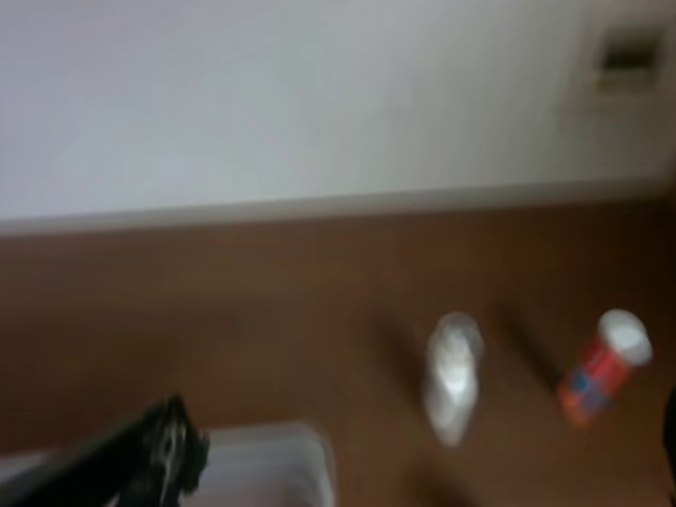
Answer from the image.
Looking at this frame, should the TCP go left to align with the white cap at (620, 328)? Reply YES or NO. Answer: NO.
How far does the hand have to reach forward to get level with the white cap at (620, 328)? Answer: 253 mm.
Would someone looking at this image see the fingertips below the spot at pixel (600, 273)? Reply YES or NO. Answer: YES.
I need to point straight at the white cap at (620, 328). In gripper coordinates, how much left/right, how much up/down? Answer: Right by 177 mm and down by 148 mm.
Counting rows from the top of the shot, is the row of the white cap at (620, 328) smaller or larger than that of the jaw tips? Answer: Smaller.
